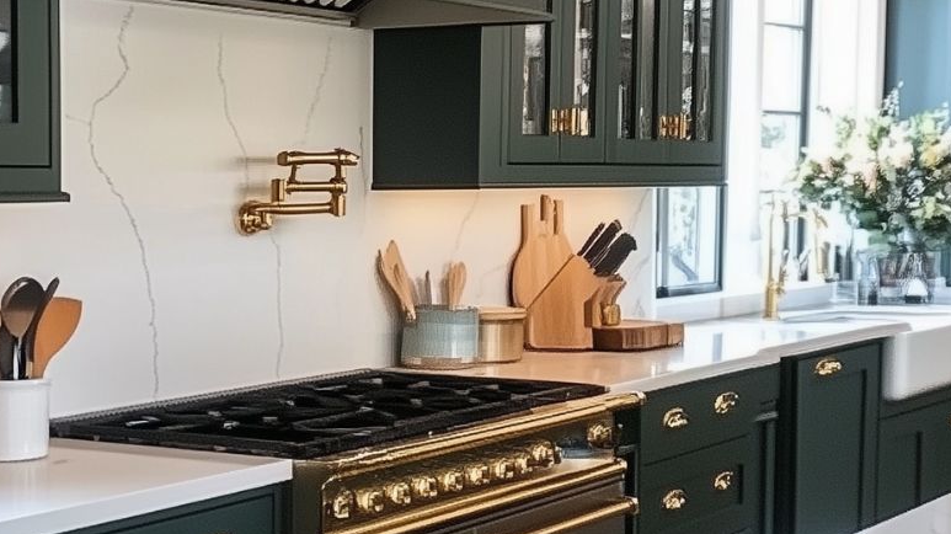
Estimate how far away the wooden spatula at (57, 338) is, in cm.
343.9
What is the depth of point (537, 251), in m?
5.223
